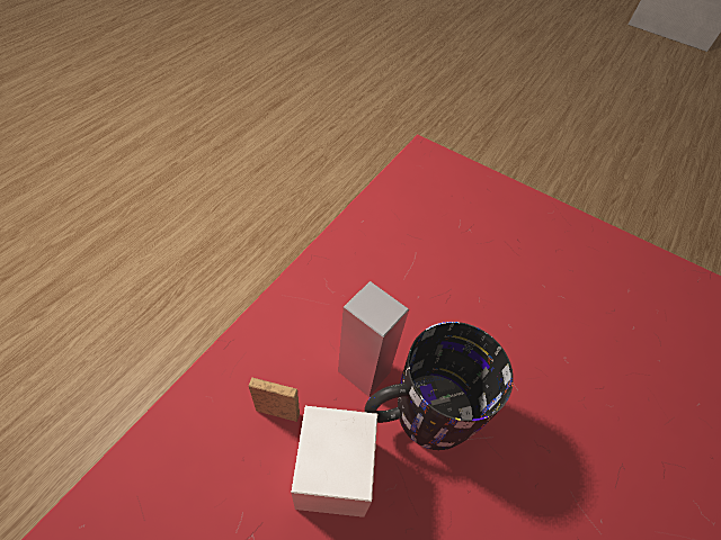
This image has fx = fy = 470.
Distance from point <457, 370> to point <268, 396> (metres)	0.17
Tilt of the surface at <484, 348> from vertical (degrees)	1
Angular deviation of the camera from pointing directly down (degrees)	36
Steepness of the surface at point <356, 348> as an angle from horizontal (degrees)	90
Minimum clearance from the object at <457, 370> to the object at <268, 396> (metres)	0.06
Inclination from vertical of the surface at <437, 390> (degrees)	90
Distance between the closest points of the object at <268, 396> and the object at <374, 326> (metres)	0.05
